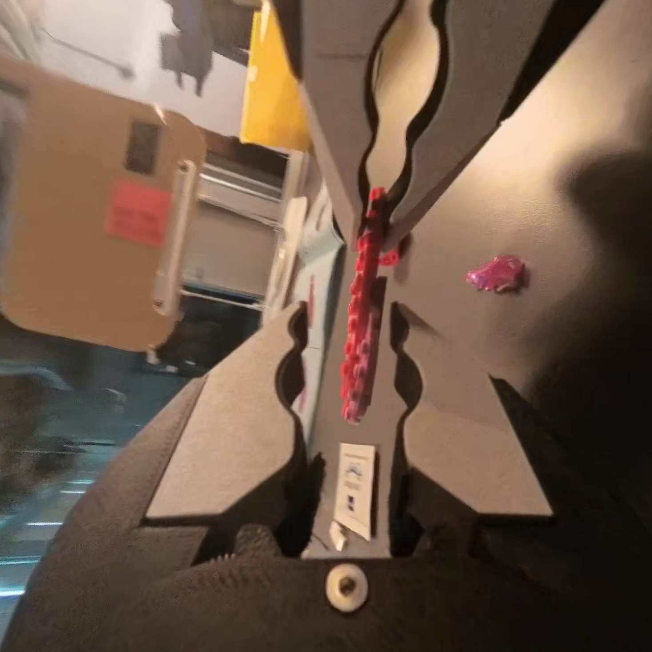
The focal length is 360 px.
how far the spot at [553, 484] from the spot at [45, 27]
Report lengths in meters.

roughly 6.187 m

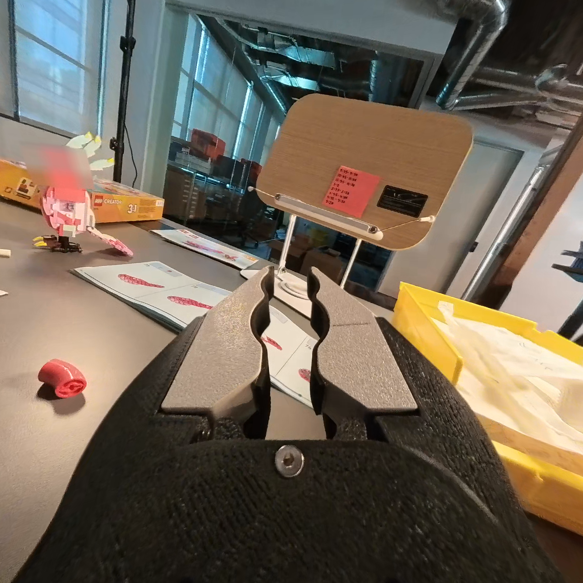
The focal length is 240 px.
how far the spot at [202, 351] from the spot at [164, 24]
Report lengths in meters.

roughly 4.205 m

